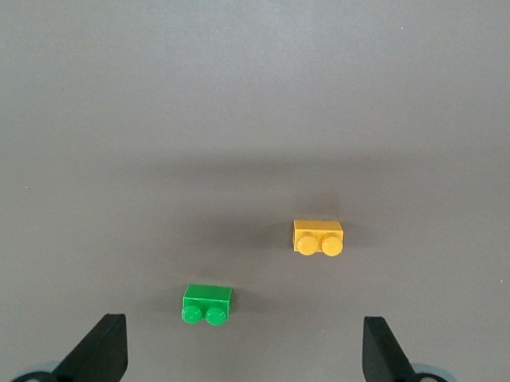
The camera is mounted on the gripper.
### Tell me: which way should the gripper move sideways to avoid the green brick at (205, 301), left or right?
Right.

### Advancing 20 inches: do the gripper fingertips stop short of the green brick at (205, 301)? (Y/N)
N.

